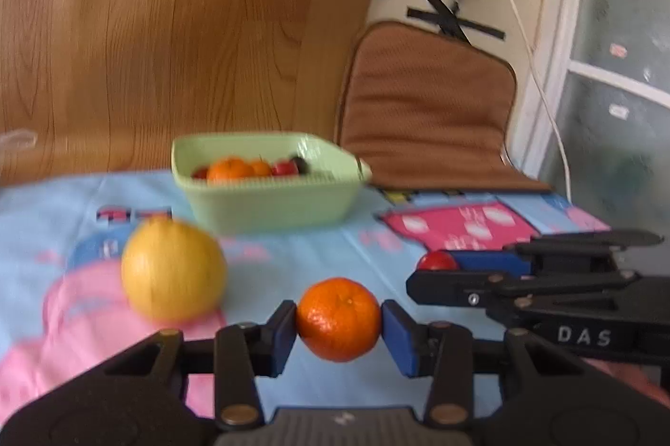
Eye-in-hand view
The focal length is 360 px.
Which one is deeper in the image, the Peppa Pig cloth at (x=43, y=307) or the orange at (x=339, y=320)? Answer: Peppa Pig cloth
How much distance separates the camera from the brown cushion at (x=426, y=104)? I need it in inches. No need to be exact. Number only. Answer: 19
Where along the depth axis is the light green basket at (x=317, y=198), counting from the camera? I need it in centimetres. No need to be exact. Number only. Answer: 25
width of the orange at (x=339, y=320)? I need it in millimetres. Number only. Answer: 30
